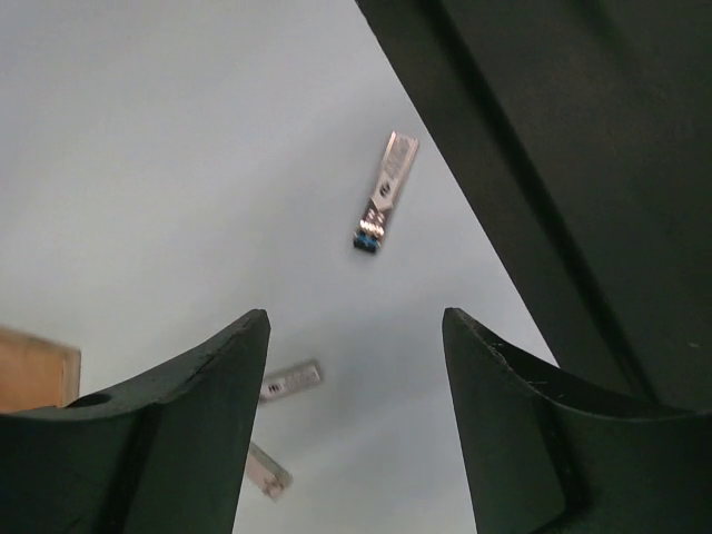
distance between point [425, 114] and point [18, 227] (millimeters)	246
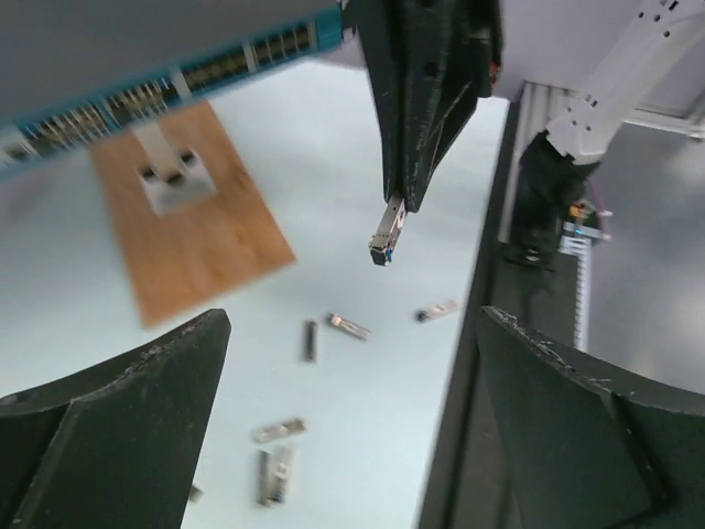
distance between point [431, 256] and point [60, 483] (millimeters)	591
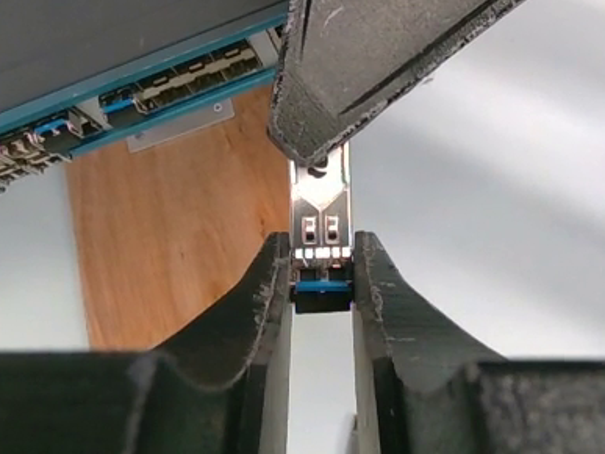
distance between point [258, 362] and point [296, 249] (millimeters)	58
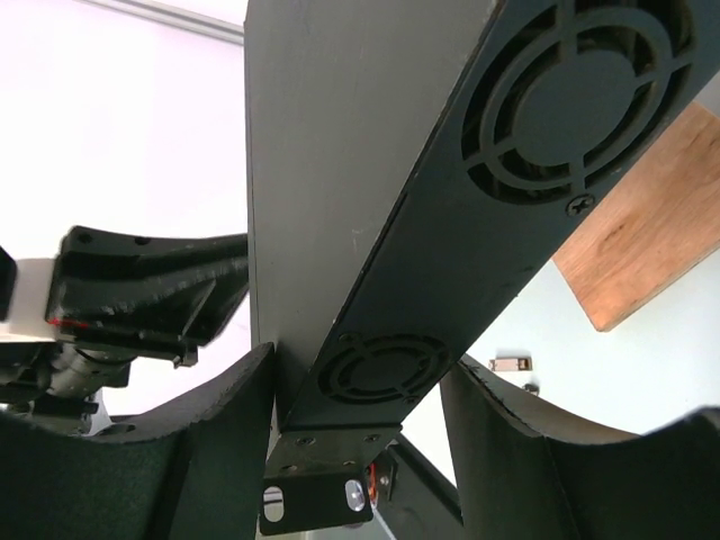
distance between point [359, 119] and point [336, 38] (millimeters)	42
